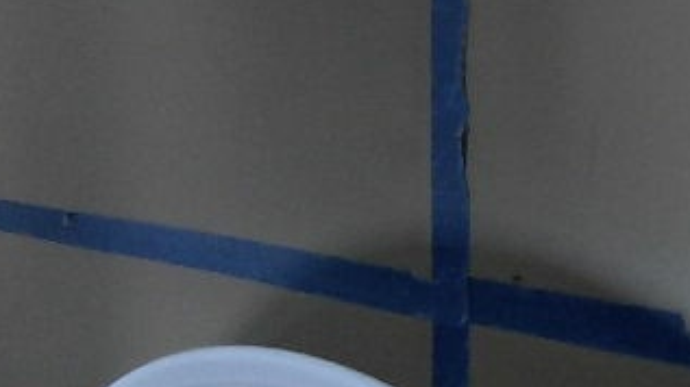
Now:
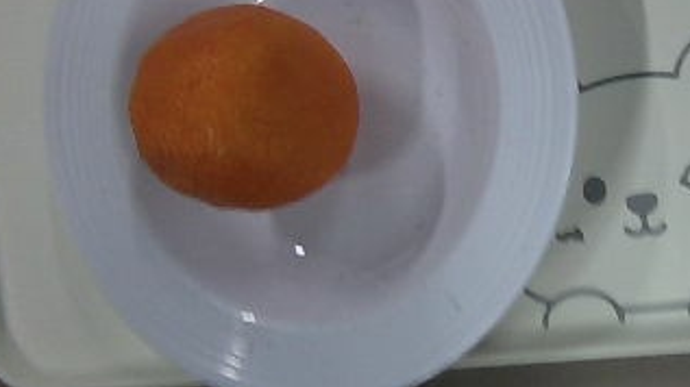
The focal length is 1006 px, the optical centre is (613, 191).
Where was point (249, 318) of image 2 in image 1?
out of view
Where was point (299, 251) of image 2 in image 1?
out of view
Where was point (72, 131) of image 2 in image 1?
out of view
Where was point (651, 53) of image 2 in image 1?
out of view
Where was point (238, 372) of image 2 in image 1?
out of view
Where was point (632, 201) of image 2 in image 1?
out of view
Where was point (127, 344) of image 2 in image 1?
out of view
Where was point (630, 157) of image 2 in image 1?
out of view
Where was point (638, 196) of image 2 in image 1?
out of view
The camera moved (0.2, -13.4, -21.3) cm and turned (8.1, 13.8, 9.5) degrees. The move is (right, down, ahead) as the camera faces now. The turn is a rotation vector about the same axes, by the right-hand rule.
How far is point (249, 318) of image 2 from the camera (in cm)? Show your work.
In image 1: out of view, so can't triangulate
Depth ≈ 38.9 cm
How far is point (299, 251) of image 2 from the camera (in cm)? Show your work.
In image 1: out of view, so can't triangulate
Depth ≈ 40.3 cm
